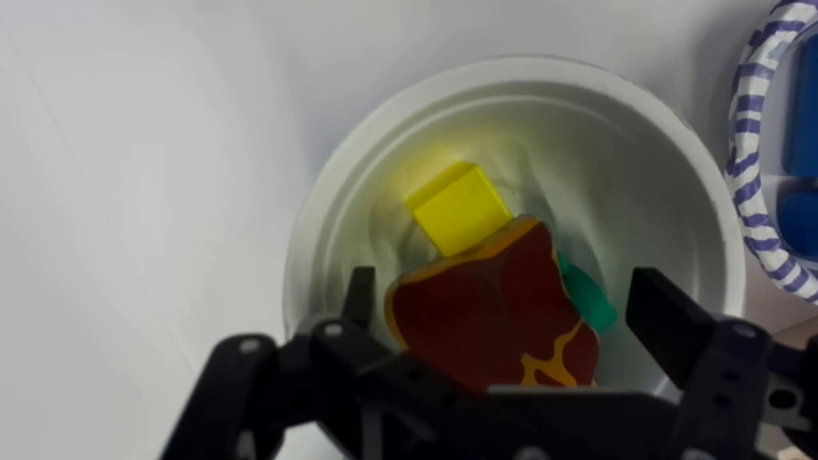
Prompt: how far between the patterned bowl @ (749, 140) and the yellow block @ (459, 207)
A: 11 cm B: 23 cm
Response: A

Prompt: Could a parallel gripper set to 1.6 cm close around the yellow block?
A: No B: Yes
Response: A

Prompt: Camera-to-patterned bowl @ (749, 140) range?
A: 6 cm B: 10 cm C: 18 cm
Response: C

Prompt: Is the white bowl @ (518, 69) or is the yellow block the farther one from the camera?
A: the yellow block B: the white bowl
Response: A

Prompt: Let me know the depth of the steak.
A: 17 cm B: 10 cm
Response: A

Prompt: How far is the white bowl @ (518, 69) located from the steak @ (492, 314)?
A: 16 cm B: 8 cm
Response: B

